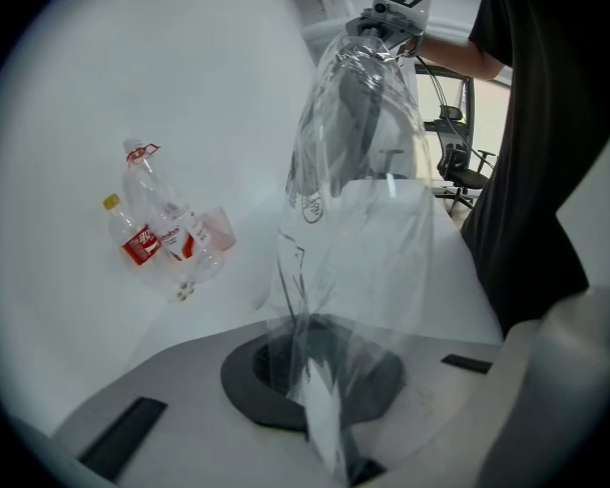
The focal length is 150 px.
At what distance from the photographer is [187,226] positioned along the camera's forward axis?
23.5 centimetres

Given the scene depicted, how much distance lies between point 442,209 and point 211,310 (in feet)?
1.836

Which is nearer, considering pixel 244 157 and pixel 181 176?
pixel 181 176

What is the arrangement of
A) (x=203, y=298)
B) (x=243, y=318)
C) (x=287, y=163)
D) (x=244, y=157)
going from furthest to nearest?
(x=287, y=163)
(x=244, y=157)
(x=203, y=298)
(x=243, y=318)

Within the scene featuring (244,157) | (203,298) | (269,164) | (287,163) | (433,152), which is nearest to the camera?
(203,298)

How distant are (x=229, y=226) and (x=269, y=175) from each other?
326mm

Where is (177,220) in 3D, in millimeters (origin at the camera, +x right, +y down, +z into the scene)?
(-223, -40, 218)

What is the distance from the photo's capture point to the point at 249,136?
0.449 meters

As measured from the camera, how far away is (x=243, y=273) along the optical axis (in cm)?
29.2

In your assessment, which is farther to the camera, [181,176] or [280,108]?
[280,108]

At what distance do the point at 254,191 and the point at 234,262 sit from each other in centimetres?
30.3

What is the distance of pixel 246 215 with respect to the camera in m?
0.493

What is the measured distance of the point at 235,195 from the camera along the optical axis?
43.5cm

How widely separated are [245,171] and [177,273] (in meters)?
0.374

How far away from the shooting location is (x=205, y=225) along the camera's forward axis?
323 mm

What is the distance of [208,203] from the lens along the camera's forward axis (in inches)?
13.71

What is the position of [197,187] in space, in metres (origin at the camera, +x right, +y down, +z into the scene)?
(-0.260, -0.137, 0.310)

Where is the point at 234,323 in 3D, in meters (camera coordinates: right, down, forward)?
(-0.110, 0.126, 0.211)

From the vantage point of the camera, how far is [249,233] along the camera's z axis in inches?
16.01

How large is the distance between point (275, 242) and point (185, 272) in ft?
0.678

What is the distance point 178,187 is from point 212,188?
0.096 metres

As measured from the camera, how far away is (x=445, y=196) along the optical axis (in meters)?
1.431

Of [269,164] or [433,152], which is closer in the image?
[269,164]
